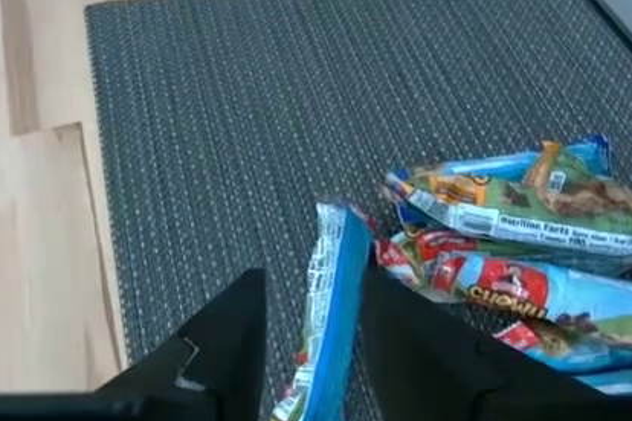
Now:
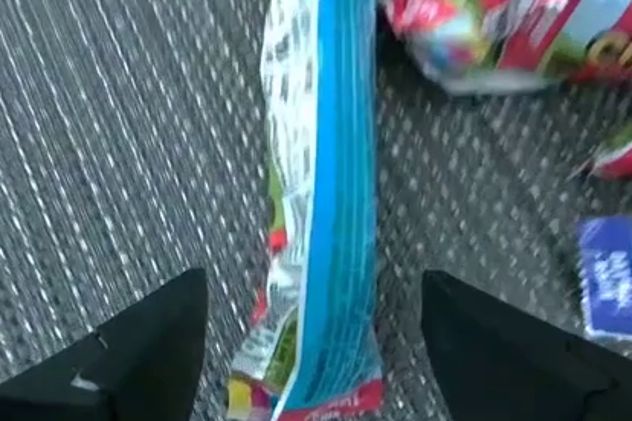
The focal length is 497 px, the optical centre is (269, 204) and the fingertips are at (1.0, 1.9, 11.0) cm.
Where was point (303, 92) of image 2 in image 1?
[326, 286]
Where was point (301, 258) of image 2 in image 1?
[312, 366]
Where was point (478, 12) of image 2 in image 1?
[419, 261]
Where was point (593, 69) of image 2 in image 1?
[474, 299]
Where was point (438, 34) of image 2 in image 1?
[398, 268]
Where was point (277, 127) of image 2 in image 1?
[311, 302]
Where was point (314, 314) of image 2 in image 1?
[315, 392]
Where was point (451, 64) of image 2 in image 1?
[405, 284]
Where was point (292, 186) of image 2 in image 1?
[314, 332]
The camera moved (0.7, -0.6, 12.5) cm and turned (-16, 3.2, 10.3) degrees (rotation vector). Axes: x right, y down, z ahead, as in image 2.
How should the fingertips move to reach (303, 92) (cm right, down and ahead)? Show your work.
Same point in image 1: (326, 286)
Lens distortion: small
Corrected for the turn = (326, 286) rotated by (16, -3.2, -10.3) degrees = (299, 138)
Disparity in y = 138 - 92 = 46 px
Pixels from centre = 138 - 204 = -66 px
Depth = (focal length · move down - pixels from centre · move ahead) / disparity = (497 · (-0.6) - (-66) · 12.5) / 46 = (-298.2 - (-825)) / 46 = 526.8 / 46 = 11.5 cm
Right of the camera = (x - centre x) · depth / focal length = (303 - 269) · 11.5 / 497 = 0.8 cm
Down from the camera = (y - centre y) · depth / focal length = (92 - 204) · 11.5 / 497 = -2.6 cm
Offset = (right, down, depth) - fingertips = (0.8, -2.6, 11.5) - (1.0, 1.9, 11.0) = (-0.2, -4.5, 0.5) cm
Is that point where the fingertips would close? no
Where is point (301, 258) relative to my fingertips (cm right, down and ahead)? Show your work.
Same point in image 1: (312, 366)
Lens distortion: small
Corrected for the turn = (312, 366) rotated by (16, -3.2, -10.3) degrees = (297, 215)
Disparity in y = 215 - 258 = -43 px
Pixels from centre = 215 - 204 = 11 px
Depth = (focal length · move down - pixels from centre · move ahead) / disparity = (497 · (-0.6) - 11 · 12.5) / (-43) = (-298.2 - 137.5) / (-43) = -435.7 / (-43) = 10.1 cm
Right of the camera = (x - centre x) · depth / focal length = (301 - 269) · 10.1 / 497 = 0.7 cm
Down from the camera = (y - centre y) · depth / focal length = (258 - 204) · 10.1 / 497 = 1.1 cm
Offset = (right, down, depth) - fingertips = (0.7, 1.1, 10.1) - (1.0, 1.9, 11.0) = (-0.3, -0.8, -0.9) cm
Is that point where the fingertips would close? maybe
